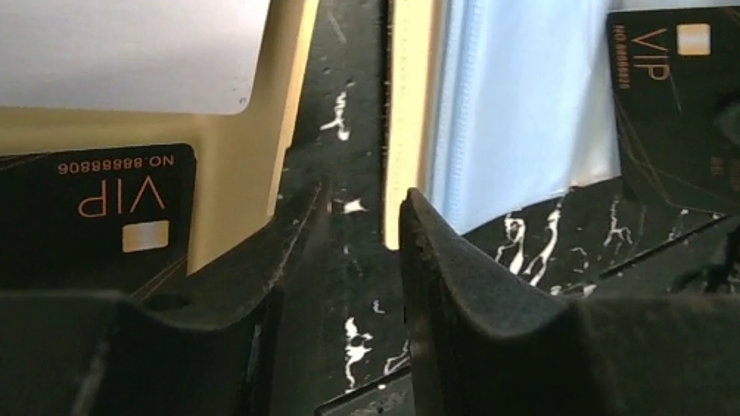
Relative to the card holder at (522, 25), is steering to the left a move toward or away from it? Answer in JSON. Answer: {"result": "away from"}
Cropping away the half of the image with the black VIP credit card at (680, 62), which half would be kept, left or right? Answer in JSON. Answer: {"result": "left"}
